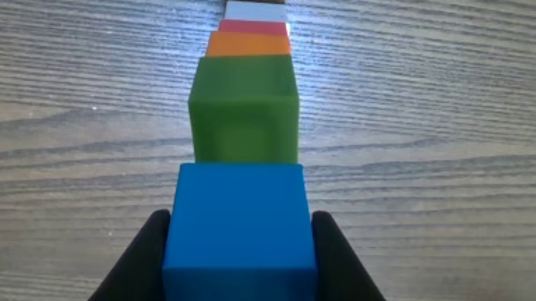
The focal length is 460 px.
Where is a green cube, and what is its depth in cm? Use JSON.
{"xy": [242, 114], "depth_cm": 10.9}
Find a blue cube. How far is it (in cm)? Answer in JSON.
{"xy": [240, 240], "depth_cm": 8.1}
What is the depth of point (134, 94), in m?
0.222
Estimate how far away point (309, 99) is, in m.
0.221
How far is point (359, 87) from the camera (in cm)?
21.8
